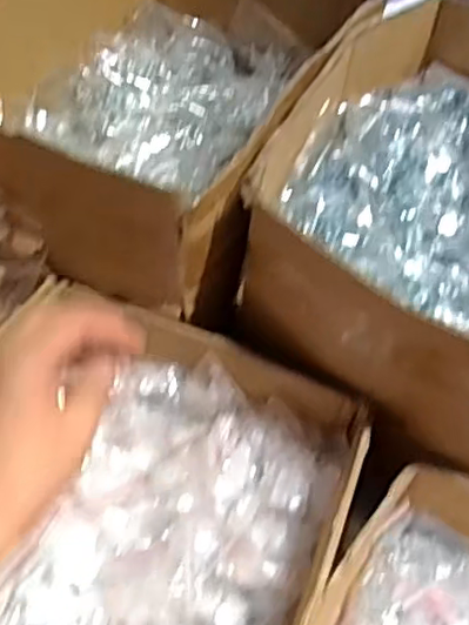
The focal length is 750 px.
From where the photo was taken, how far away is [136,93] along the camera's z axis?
70.9 cm

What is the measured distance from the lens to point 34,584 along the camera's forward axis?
1.679 ft

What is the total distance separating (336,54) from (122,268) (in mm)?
227

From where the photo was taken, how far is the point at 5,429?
384mm

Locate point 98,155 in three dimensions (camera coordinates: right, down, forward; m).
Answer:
(-0.116, -0.133, 0.638)

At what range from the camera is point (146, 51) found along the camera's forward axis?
735 millimetres

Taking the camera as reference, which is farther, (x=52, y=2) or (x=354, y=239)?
(x=52, y=2)

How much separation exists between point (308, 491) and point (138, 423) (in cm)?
14.2

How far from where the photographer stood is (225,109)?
2.309 ft

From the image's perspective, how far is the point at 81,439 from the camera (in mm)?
397

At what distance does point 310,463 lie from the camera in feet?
1.88

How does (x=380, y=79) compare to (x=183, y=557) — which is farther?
(x=380, y=79)

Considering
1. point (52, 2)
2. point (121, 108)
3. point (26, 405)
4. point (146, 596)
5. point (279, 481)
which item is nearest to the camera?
point (26, 405)

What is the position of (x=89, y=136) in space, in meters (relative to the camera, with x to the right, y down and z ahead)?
(-0.132, -0.160, 0.686)

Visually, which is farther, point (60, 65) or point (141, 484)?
point (60, 65)

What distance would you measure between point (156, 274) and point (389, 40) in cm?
27.9

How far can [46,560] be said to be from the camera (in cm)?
51.9

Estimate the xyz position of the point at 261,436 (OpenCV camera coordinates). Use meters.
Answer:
(0.021, 0.095, 0.577)

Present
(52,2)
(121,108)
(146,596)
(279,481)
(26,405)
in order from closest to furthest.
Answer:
(26,405), (146,596), (279,481), (52,2), (121,108)

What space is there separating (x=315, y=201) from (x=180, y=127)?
180 mm

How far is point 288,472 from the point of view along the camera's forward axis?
22.41 inches

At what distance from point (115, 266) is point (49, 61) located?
9.05 inches

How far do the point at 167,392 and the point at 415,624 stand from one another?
0.25 meters
